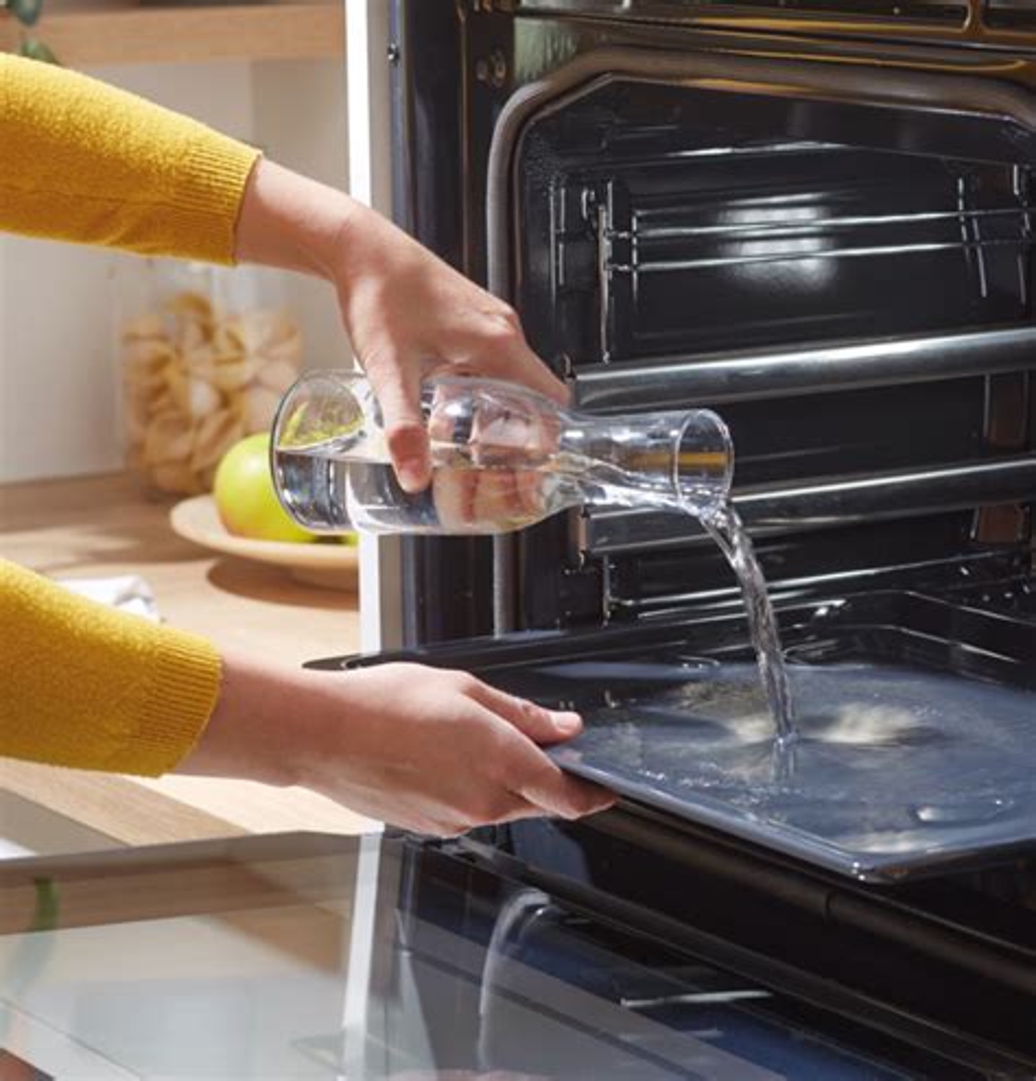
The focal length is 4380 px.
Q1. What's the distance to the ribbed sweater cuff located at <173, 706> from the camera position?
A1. Approximately 2.0 meters.

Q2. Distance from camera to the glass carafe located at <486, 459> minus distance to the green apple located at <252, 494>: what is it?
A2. My estimate is -0.9 meters.

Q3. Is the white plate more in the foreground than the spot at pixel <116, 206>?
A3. no

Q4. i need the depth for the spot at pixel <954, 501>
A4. Estimated at 2.4 meters.

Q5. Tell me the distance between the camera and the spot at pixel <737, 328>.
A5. About 2.4 meters from the camera.

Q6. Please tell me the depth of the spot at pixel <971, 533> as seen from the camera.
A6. 2.5 meters.

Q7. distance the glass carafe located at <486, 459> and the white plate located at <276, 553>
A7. Just about 0.8 meters.

